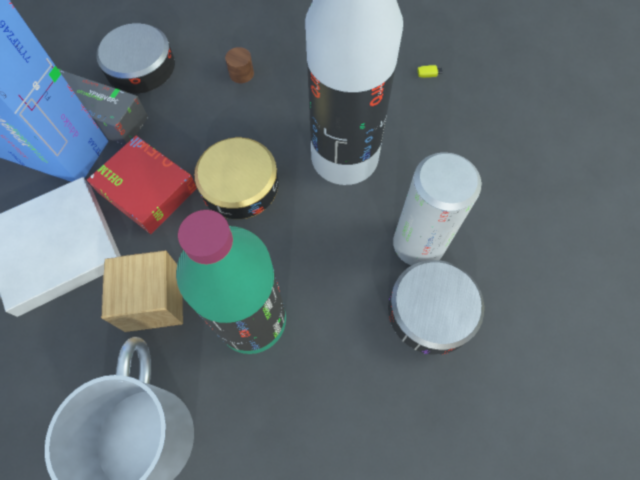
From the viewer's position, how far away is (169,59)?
576mm

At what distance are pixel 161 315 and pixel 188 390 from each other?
75 mm

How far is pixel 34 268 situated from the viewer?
473 millimetres

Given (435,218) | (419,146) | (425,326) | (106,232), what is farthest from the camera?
(419,146)

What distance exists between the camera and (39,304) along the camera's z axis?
18.75 inches

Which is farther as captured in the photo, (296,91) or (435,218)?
(296,91)

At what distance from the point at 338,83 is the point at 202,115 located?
240mm

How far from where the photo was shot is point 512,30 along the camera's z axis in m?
0.62

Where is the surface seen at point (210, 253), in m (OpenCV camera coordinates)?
(-0.063, 0.008, 0.279)

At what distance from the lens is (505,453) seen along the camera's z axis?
422mm

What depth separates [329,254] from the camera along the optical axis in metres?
0.50

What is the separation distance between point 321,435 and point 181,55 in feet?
1.57

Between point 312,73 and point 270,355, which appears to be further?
point 270,355

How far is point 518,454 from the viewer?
0.42 m

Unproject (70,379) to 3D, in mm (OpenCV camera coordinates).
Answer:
(-233, 130, 450)

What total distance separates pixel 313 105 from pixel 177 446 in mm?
310

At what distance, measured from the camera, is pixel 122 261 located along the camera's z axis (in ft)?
1.43
